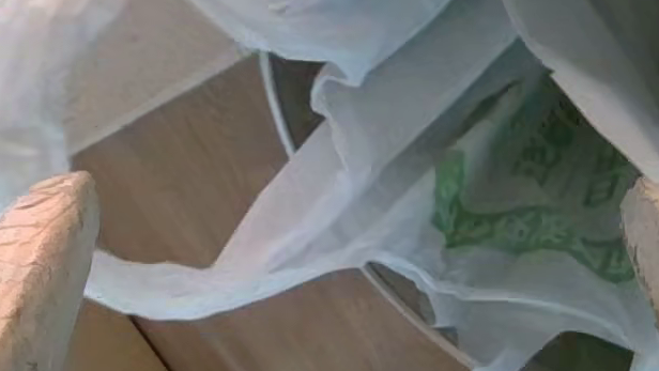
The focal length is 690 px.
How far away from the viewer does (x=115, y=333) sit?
225.6 centimetres

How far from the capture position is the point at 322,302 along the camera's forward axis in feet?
3.66

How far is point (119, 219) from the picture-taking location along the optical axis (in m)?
1.53

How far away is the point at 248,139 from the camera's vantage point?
913 mm

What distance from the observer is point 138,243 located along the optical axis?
1.53m

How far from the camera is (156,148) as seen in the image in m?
1.14

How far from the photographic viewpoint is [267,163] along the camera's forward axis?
0.91m

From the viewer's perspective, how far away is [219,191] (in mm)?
1071
